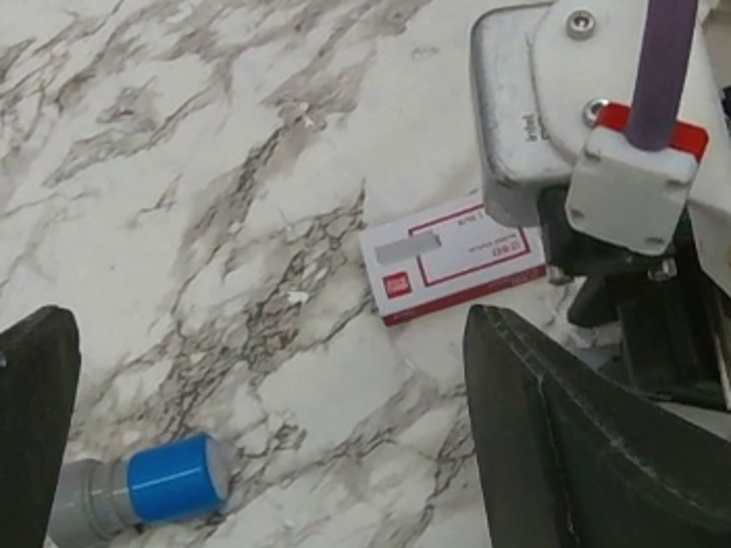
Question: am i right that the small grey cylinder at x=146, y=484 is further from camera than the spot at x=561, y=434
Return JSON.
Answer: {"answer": true}

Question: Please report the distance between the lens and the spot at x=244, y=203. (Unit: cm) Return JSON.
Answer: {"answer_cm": 40.2}

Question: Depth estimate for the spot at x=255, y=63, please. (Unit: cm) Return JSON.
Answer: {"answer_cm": 43.4}

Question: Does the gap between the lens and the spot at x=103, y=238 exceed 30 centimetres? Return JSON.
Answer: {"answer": true}

